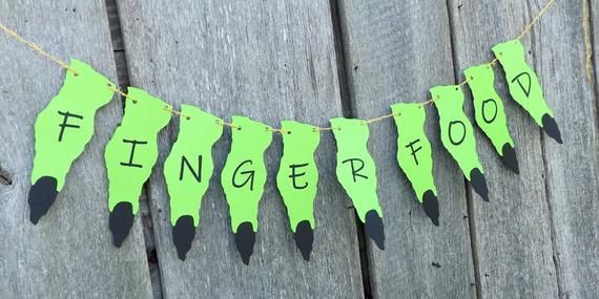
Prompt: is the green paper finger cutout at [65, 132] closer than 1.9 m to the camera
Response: yep

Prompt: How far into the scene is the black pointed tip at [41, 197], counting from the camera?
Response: 0.925 m

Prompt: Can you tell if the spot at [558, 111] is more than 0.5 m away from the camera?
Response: yep

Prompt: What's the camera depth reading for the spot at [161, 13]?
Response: 0.970 m

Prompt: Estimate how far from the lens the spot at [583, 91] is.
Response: 1.180 m

